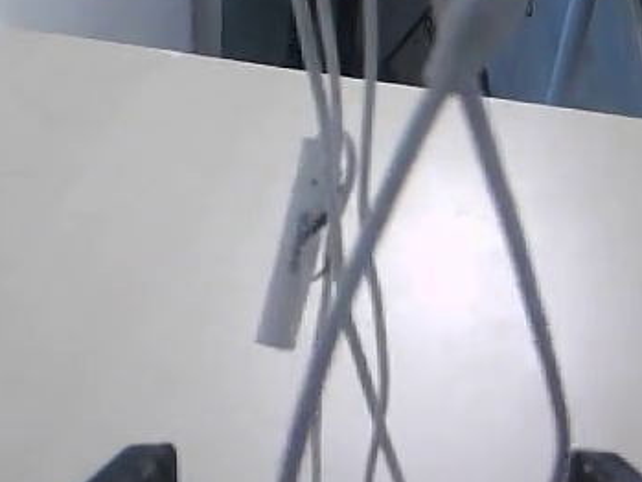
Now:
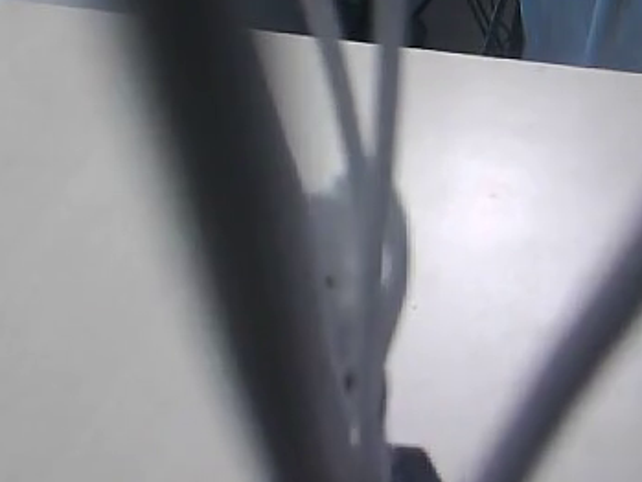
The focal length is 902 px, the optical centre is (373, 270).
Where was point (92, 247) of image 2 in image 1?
[94, 246]
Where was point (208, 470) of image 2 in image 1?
[204, 436]
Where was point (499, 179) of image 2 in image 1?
[466, 198]
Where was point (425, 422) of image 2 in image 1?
[398, 401]
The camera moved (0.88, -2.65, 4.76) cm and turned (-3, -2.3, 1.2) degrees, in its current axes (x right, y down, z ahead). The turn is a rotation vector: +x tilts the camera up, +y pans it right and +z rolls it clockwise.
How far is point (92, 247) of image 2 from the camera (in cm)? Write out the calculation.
In image 1: (94, 246)
Lens distortion: small
With the camera's turn undone = (94, 246) rotated by (3, 2.3, -1.2) degrees = (132, 205)
Shift in y = 205 - 247 = -42 px
Pixels from centre = 205 - 270 = -65 px
Depth = (focal length × move down - pixels from centre × move ahead) / shift = (902 × (-2.65) - (-65) × 4.76) / (-42) = (-2390.3 - (-309.4)) / (-42) = -2080.9 / (-42) = 49.5 cm
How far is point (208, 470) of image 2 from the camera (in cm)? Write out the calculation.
In image 1: (204, 436)
Lens distortion: small
With the camera's turn undone = (204, 436) rotated by (3, 2.3, -1.2) degrees = (245, 390)
Shift in y = 390 - 470 = -80 px
Pixels from centre = 390 - 270 = 120 px
Depth = (focal length × move down - pixels from centre × move ahead) / shift = (902 × (-2.65) - 120 × 4.76) / (-80) = (-2390.3 - 571.2) / (-80) = -2961.5 / (-80) = 37.0 cm
